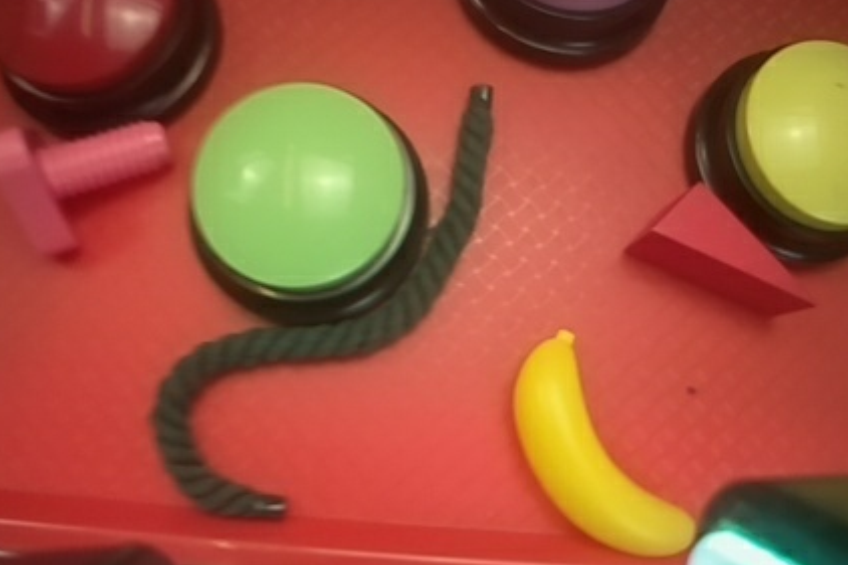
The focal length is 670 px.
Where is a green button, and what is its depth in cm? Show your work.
Location: (306, 177)
Opposite edges: (193, 190), (412, 190)
Apparent size = 412 - 193 = 219 px
Actual size ~ 7.3 cm
Depth = focal length * actual size / apparent size = 670 * 7.3 / 219 = 22.3 cm
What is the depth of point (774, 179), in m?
0.233
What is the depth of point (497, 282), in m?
0.255
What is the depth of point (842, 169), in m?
0.232
